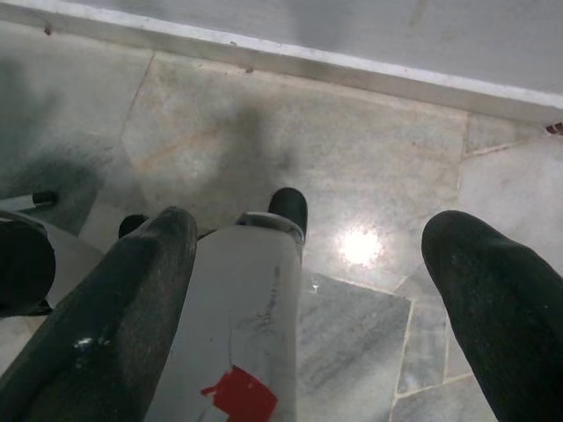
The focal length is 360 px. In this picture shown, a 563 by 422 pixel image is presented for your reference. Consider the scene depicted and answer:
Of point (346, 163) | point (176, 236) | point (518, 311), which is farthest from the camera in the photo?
point (346, 163)

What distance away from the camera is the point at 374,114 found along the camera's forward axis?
0.611 m

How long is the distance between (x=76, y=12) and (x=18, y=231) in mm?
398

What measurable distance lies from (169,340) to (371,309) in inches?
23.09

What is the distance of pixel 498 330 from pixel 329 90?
590mm

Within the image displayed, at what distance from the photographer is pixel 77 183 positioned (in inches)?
25.27

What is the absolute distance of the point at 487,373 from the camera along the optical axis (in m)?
0.072

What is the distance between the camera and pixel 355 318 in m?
0.621

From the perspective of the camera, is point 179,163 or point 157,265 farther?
point 179,163

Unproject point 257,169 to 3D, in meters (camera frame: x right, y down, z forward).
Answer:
(-0.042, -0.070, 0.629)

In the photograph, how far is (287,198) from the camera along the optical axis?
1.965 ft

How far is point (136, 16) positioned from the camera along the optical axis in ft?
1.724

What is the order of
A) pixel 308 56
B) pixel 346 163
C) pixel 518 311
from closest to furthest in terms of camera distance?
pixel 518 311
pixel 308 56
pixel 346 163

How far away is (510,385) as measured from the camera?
6.6 cm

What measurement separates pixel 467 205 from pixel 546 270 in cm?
60.5

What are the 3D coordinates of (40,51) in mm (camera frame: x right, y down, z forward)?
(-429, -281, 637)

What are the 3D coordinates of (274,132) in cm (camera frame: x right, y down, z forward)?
(-1.1, -13.3, 62.5)

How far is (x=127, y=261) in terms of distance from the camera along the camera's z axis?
68 millimetres

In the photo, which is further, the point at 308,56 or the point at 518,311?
the point at 308,56

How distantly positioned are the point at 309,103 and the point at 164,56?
0.273m

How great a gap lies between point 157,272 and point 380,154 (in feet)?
1.921

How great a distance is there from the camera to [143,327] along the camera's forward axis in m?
0.066

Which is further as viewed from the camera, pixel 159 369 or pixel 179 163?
pixel 179 163
